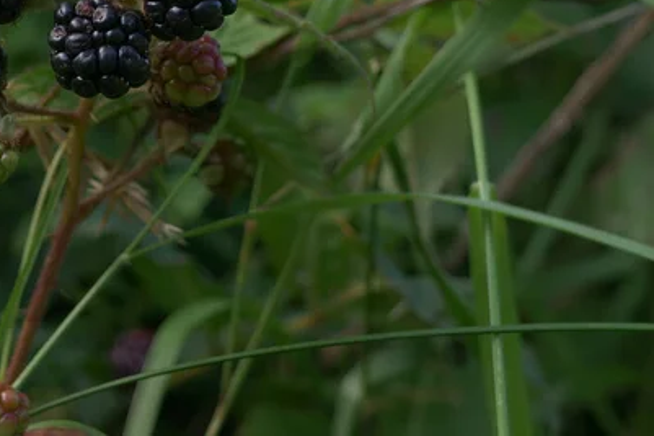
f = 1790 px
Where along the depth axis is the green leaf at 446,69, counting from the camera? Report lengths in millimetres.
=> 381 millimetres.
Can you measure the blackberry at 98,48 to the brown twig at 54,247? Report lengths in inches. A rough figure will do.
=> 2 inches.
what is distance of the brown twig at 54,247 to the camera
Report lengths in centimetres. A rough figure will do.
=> 35 centimetres.
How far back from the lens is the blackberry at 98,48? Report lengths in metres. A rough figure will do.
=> 0.32 metres.
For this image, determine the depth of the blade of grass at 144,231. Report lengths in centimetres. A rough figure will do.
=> 35 centimetres.
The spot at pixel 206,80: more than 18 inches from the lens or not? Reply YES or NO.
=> NO.
